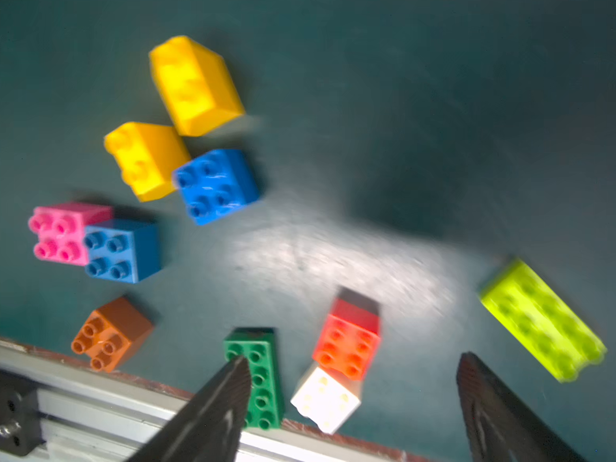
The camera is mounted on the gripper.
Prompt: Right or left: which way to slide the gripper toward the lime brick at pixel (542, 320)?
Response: My answer: right.

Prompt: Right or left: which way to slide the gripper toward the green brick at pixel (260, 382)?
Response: My answer: left.

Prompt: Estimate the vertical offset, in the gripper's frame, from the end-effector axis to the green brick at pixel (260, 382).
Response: The TCP, moving up or down in the end effector's frame to center on the green brick at pixel (260, 382), needs to go 8.6 cm down.

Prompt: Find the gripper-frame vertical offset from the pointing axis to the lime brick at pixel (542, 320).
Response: In the gripper's own frame, the vertical correction needed to align with the lime brick at pixel (542, 320) is 2.5 cm down.

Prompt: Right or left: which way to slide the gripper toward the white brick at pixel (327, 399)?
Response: My answer: left.

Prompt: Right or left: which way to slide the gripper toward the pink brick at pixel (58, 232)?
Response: My answer: left.

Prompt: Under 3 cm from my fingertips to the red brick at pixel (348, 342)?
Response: No.

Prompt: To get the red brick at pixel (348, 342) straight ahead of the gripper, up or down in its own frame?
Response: In the end effector's frame, the vertical direction toward the red brick at pixel (348, 342) is down.

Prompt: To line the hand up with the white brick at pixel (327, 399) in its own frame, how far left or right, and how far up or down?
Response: It's 1.2 cm to the left and 8.2 cm down.

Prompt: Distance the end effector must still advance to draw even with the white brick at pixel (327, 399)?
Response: Roughly 4.1 cm.

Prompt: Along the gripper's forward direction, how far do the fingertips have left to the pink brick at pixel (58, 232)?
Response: 8.1 cm ahead.

